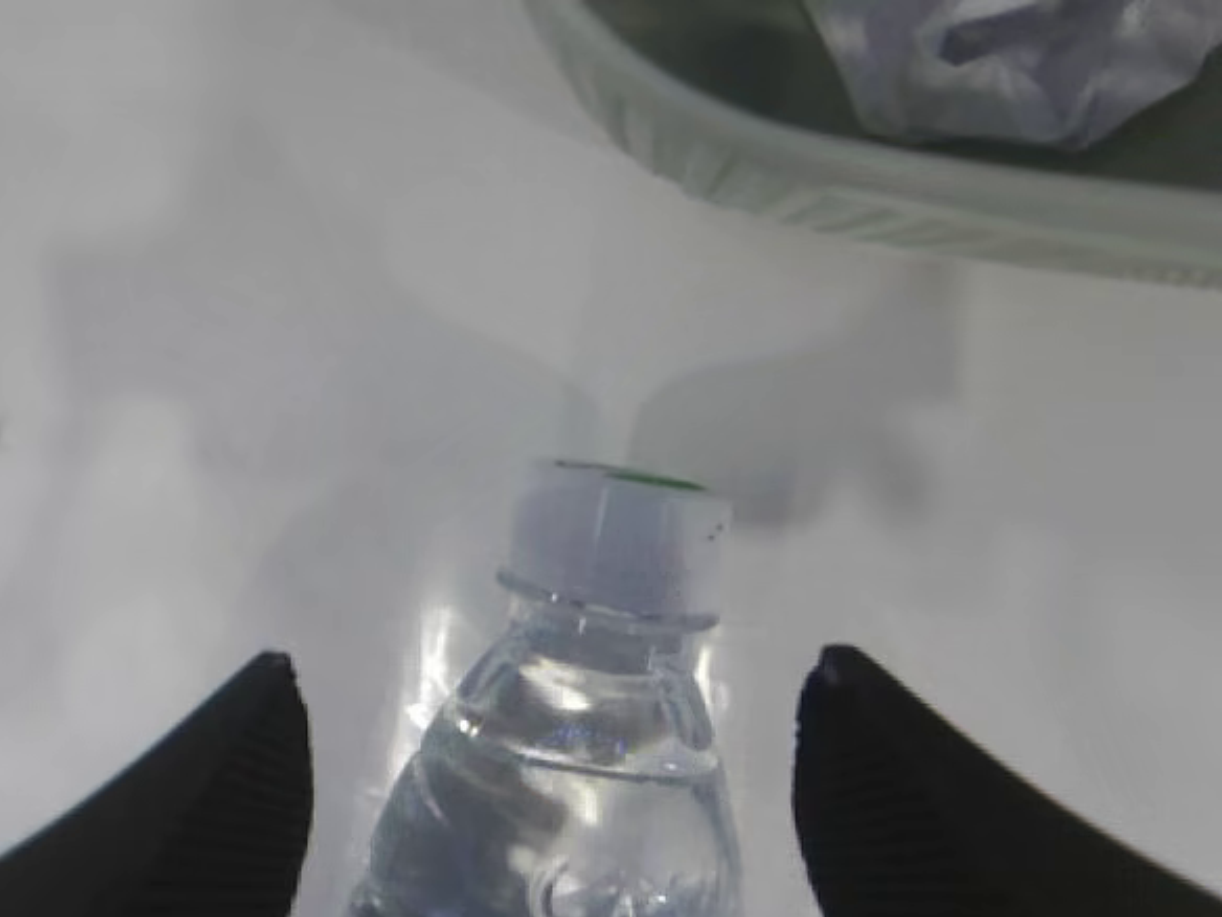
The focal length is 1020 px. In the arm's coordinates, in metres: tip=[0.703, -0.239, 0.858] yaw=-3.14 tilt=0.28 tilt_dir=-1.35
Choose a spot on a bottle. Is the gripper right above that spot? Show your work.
Bottle: at (555, 867)
Where the gripper would land: (560, 562)
Gap right in the image ≈ 0.000 m
Gap up in the image ≈ -0.044 m
Image right, in the arm's axes = (cos(yaw), sin(yaw)) = (cos(-3.14), sin(-3.14)) = (-1.000, -0.002)
Image up, in the arm's axes = (-sin(yaw), cos(yaw)) = (0.002, -1.000)
Move = gap right * image right + gap up * image up = 0.000 * (-1.000, -0.002) + (-0.044) * (0.002, -1.000) = (0.000, 0.044) m
Goal = tip + move = (0.703, -0.239) + (0.000, 0.044) = (0.703, -0.195) m
Distance to move = sqrt(0.000^2 + 0.044^2) = 0.044 m
Lined up (within 0.02 m)? 0.044 >= 0.02, so no
